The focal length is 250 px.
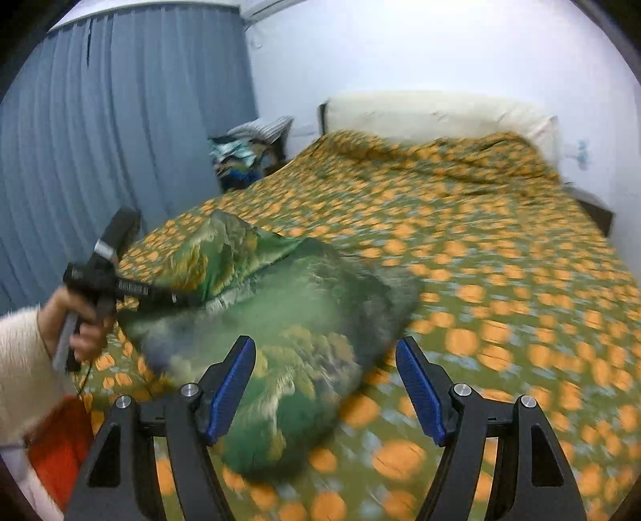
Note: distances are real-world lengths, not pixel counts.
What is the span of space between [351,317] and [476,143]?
1348 millimetres

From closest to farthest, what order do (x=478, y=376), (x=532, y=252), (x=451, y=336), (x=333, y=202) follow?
(x=478, y=376) → (x=451, y=336) → (x=532, y=252) → (x=333, y=202)

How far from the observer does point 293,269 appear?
310mm

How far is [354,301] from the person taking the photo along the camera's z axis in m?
0.301

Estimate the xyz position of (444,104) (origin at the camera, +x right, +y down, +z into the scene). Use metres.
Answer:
(0.756, -1.073, 1.147)

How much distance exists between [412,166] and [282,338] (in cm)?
112.6

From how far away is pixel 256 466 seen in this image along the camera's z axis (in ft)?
0.550

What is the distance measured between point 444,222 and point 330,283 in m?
0.496

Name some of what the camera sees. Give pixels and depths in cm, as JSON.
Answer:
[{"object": "garment", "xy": [281, 313], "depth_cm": 25.9}]

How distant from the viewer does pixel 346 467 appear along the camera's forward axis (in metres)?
0.192

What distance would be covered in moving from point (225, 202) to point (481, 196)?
1.136 metres

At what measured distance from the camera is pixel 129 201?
127.6 centimetres

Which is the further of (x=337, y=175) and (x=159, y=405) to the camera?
(x=337, y=175)

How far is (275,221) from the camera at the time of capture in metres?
0.772

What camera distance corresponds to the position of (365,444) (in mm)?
212

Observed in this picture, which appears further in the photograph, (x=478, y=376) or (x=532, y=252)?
(x=532, y=252)

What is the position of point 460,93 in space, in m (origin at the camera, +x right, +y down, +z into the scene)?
(0.865, -1.161, 1.076)

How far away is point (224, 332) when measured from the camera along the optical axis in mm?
233
